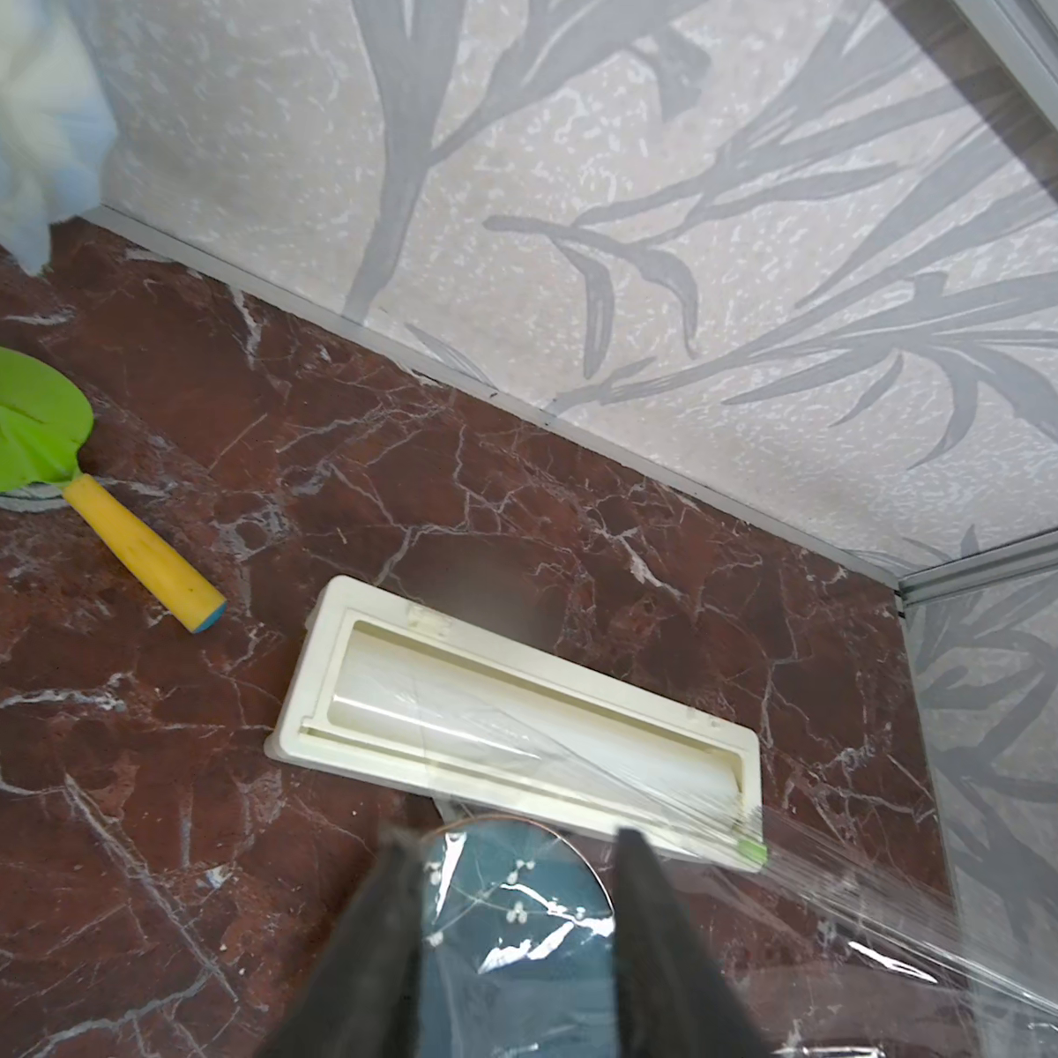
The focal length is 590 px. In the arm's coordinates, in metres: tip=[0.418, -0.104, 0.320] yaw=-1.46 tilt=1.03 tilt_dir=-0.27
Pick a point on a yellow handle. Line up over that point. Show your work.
Yellow handle: at (141, 548)
Spot straight below the gripper: (237, 843)
Gap right in the picture ≈ -0.079 m
Gap up in the picture ≈ 0.140 m
Picture right, in the arm's axes = (cos(yaw), sin(yaw)) = (cos(-1.46), sin(-1.46)) = (0.111, -0.994)
Picture up, in the arm's axes = (-sin(yaw), cos(yaw)) = (0.994, 0.111)
Move = gap right * picture right + gap up * picture up = -0.079 * (0.111, -0.994) + 0.140 * (0.994, 0.111) = (0.130, 0.094) m
Goal = tip + move = (0.418, -0.104) + (0.130, 0.094) = (0.548, -0.010) m
Distance to move = sqrt(0.130^2 + 0.094^2) = 0.160 m
Already lined up (within 0.02 m)? 0.160 >= 0.02, so no
